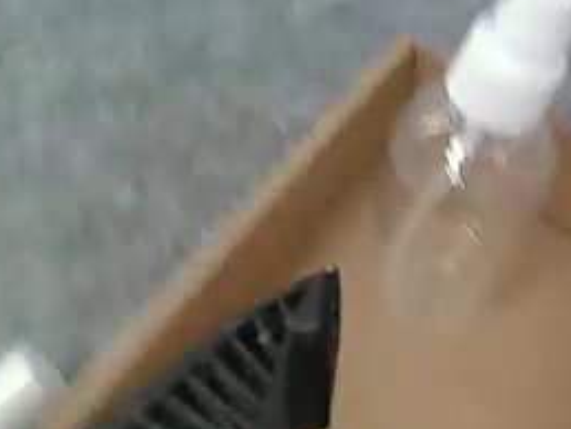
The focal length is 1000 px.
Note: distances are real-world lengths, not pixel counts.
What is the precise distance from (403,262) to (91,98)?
145mm

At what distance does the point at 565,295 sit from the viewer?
0.365 metres

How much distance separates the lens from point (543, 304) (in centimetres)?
36.3

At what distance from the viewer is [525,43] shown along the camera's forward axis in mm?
258

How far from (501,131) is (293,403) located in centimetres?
18.5

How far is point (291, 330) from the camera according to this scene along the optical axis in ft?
0.382

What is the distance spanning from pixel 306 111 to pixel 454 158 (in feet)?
0.394

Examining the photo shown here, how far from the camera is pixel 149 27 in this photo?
0.431m

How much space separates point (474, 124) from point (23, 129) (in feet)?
0.621

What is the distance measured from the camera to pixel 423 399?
341mm

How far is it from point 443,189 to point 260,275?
0.070 metres

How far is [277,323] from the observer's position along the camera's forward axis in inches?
4.70

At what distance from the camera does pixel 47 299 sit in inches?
14.13

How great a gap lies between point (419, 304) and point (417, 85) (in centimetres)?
8.6

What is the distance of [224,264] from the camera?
31.4 cm

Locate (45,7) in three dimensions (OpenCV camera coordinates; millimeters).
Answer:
(-99, -87, 432)

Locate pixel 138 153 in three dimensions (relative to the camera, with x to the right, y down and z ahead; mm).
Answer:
(-55, -24, 394)

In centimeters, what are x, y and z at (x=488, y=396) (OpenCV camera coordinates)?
(6.9, 6.2, 34.2)
